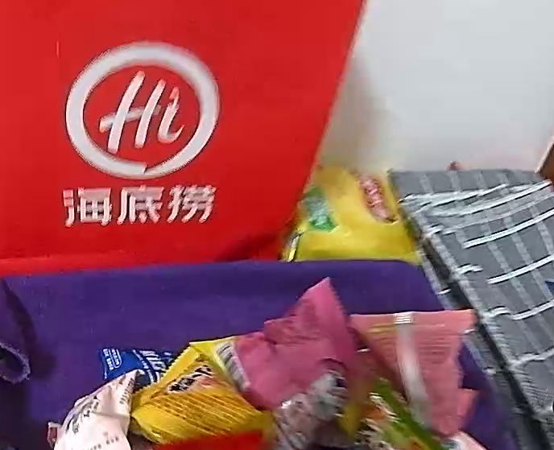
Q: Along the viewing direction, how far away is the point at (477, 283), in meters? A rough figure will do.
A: ~0.37 meters.
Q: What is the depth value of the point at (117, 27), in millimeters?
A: ~224 millimeters.
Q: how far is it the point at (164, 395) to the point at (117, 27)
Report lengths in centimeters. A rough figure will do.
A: ~19 centimeters.
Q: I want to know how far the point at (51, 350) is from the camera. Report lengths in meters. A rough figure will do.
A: ~0.30 meters.
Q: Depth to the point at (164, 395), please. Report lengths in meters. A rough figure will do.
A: ~0.25 meters.
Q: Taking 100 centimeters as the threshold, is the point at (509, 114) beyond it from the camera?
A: No.
